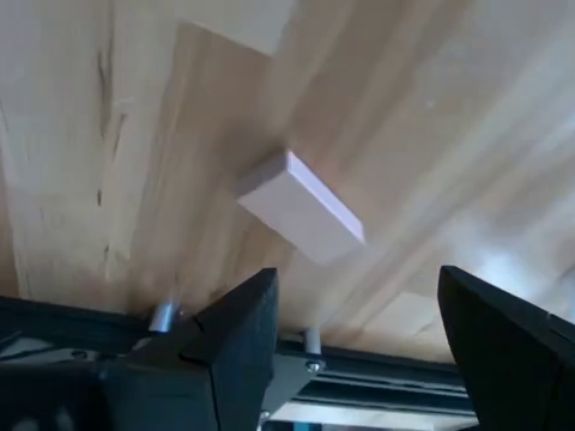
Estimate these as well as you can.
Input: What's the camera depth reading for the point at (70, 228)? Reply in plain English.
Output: 21.4 centimeters, roughly.
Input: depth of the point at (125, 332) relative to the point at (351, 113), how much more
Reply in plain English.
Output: Roughly 11.0 centimeters.
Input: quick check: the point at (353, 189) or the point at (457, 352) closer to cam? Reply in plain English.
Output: The point at (457, 352) is nearer the lens.
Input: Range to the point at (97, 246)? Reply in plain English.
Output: Depth: 22.5 centimeters.
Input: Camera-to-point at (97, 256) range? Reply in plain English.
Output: Maybe 23.2 centimeters.
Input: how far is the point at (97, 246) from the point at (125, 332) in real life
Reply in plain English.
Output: Around 7.8 centimeters, point to point.
